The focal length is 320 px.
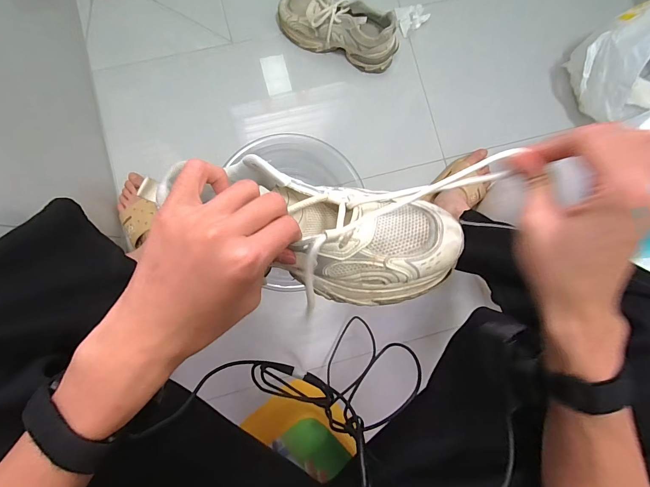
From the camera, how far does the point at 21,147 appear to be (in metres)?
0.555

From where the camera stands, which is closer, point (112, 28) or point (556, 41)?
point (112, 28)

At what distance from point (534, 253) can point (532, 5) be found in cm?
106.7

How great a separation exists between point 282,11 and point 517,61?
0.709m

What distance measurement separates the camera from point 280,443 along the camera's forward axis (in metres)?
0.529

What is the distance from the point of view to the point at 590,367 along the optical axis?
244 mm

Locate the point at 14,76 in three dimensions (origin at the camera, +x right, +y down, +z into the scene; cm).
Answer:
(-57.2, -30.7, 55.3)

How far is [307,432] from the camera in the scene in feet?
1.745

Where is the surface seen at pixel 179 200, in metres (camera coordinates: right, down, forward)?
(-0.094, -0.028, 0.202)

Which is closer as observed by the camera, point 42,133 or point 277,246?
point 277,246

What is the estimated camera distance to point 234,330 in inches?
29.19

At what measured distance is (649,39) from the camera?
0.680 meters

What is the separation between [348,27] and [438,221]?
638 millimetres

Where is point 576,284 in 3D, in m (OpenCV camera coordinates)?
(0.172, 0.028, 0.236)

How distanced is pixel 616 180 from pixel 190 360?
73.1 centimetres

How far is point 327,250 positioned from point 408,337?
2.098 ft

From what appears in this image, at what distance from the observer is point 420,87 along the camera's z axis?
83.7 centimetres

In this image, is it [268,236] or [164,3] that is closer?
[268,236]

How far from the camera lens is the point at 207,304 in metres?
0.184

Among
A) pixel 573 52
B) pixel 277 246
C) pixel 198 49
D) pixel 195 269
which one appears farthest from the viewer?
pixel 573 52

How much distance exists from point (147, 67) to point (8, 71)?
0.885 feet

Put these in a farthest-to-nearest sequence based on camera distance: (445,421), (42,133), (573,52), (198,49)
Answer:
(573,52), (198,49), (42,133), (445,421)

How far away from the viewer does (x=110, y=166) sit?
2.449ft
